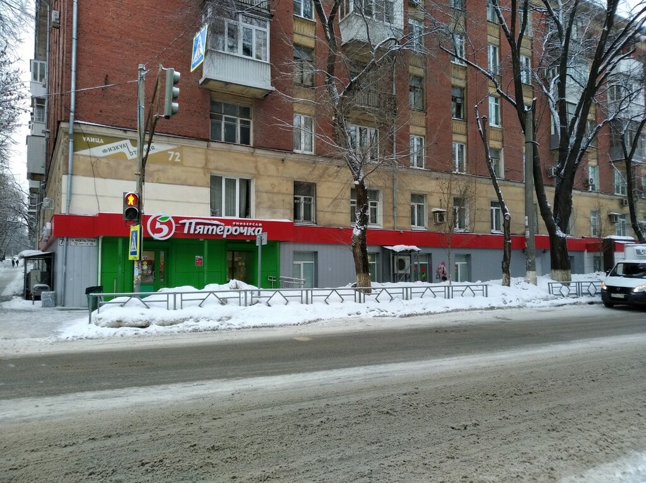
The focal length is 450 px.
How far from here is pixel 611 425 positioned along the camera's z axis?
458 cm

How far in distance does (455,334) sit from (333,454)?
7100 millimetres

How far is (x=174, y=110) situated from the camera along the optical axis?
10445 millimetres

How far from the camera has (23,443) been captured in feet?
13.1

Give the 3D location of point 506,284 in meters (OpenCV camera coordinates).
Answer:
(7.90, 1.86, 19.23)

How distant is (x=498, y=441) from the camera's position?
4.13m

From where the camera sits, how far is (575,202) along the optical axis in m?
30.7

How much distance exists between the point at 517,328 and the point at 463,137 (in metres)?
17.4

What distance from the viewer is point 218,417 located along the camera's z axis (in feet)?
15.4

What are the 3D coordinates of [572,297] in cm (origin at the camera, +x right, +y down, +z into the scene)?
(1003, 227, 1800)

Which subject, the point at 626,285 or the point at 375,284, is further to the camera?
the point at 375,284

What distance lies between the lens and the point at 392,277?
22.9 metres

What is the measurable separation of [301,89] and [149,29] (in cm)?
694

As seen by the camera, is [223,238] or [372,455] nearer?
[372,455]

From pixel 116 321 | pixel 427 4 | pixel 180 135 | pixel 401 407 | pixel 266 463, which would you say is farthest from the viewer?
pixel 427 4

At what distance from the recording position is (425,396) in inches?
213

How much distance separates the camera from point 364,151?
15297 mm

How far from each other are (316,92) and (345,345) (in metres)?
14.6

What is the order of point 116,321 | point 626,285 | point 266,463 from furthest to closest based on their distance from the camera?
point 626,285 > point 116,321 > point 266,463

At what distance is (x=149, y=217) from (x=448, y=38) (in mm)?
14203

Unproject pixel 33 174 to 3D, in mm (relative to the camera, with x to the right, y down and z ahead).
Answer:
(-16288, -3775, 25156)

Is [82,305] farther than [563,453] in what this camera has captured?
Yes

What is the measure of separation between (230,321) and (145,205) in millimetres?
8325
